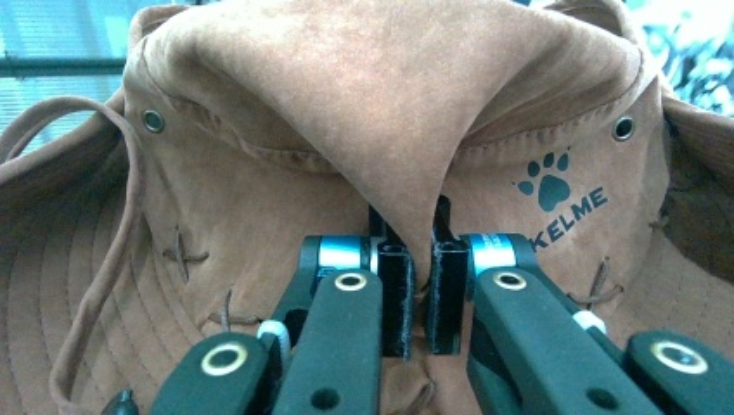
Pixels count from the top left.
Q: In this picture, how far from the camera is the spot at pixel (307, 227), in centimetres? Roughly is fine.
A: 16 centimetres
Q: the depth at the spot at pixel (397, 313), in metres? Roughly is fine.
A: 0.09 metres
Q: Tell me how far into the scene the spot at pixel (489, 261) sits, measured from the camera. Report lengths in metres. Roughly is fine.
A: 0.09 metres
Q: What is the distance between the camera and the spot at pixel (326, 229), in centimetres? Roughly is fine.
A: 15 centimetres
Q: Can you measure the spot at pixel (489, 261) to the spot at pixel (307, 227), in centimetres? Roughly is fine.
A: 9 centimetres
